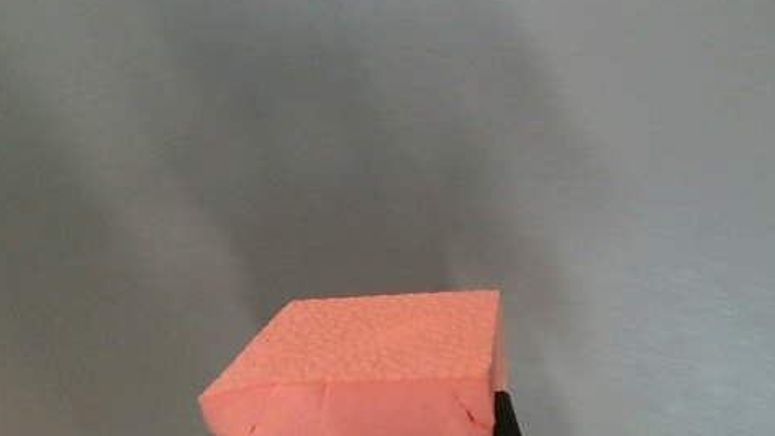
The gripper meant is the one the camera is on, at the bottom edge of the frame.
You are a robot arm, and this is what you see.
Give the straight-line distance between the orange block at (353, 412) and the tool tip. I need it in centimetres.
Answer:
4.5 centimetres
